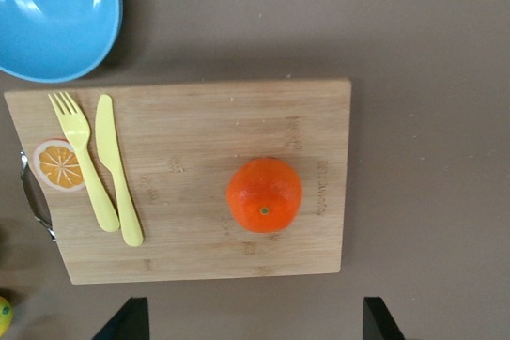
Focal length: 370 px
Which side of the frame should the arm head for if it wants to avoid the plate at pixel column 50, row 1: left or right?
Right
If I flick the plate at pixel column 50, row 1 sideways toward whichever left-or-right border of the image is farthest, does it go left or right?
Right
